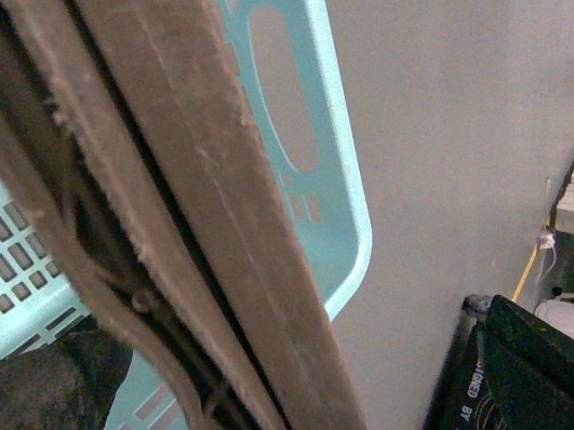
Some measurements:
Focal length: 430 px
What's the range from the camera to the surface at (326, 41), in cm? 23 centimetres
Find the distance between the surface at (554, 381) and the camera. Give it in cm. 8 centimetres
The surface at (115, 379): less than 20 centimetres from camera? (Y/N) Y
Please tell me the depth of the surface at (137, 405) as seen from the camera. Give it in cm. 26 centimetres
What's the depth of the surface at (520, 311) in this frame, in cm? 9 centimetres
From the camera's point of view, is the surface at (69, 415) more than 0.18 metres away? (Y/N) N
